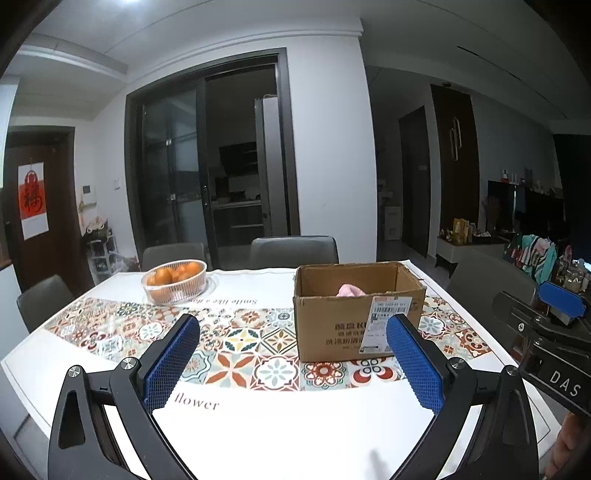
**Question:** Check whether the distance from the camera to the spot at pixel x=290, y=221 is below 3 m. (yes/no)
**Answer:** Yes.

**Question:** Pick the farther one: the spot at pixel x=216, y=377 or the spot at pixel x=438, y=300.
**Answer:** Looks like the spot at pixel x=438, y=300.

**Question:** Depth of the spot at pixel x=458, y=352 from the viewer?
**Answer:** It's roughly 0.35 m from the lens.

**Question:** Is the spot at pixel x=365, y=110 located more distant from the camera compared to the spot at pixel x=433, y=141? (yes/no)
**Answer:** No.

